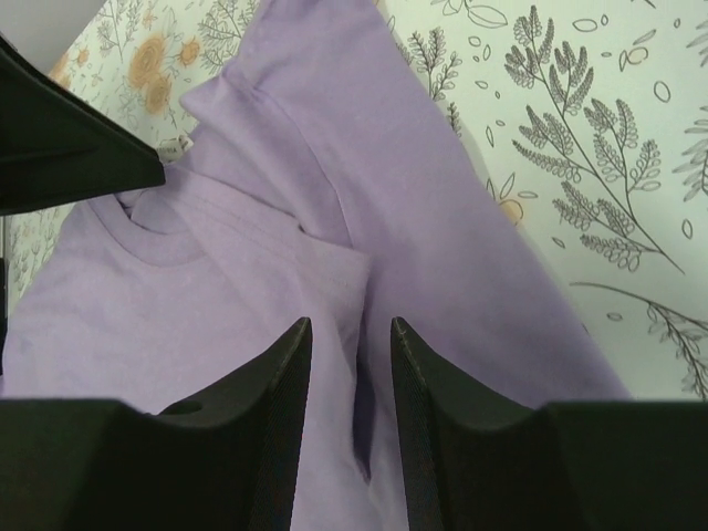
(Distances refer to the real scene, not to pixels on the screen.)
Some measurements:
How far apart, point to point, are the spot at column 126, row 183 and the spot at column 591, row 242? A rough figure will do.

I'd say 22 centimetres.

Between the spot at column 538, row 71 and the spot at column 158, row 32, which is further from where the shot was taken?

The more distant is the spot at column 158, row 32.

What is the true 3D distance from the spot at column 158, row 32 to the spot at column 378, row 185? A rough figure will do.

Estimated: 26 centimetres.

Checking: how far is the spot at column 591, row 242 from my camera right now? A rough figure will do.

Maybe 14 centimetres.

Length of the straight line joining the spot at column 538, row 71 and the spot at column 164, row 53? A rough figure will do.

Roughly 27 centimetres in a straight line.

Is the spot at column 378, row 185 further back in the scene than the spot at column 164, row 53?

No

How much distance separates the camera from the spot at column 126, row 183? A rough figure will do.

It's 22 centimetres away.

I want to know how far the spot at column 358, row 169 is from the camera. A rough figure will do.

19 centimetres from the camera.

